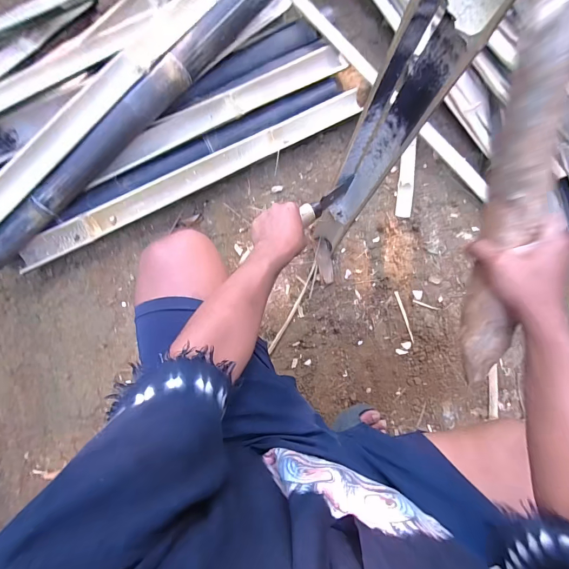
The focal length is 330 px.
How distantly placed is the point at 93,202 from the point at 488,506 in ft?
3.00

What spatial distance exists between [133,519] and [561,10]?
0.54 meters

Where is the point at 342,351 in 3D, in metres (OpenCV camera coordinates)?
(0.141, 0.162, 0.799)

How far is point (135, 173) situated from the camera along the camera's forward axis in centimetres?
78.6

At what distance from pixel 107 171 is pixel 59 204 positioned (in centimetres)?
12.5

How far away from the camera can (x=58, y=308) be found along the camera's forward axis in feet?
2.58

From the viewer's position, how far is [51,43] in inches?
32.90

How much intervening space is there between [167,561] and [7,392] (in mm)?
838

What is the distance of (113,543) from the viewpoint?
0.17 metres

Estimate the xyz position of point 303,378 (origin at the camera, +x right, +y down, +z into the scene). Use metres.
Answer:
(0.047, 0.224, 0.787)

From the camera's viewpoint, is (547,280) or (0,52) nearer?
(547,280)

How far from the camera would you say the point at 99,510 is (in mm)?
177

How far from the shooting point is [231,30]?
2.467 feet

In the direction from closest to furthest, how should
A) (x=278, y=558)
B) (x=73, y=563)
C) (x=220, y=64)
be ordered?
1. (x=73, y=563)
2. (x=278, y=558)
3. (x=220, y=64)

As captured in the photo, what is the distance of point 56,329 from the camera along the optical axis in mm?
777

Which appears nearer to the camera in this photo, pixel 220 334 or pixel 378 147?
pixel 220 334

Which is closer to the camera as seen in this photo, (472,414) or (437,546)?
(437,546)

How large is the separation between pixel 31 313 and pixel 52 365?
0.13 metres

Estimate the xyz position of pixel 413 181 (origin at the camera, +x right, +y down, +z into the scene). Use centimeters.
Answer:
(33.2, -26.4, 85.4)

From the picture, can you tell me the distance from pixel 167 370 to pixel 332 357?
0.56 m

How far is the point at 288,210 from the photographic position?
520 mm

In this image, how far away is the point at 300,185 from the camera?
0.84 meters

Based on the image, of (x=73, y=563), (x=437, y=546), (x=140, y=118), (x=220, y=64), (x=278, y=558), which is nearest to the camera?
(x=73, y=563)
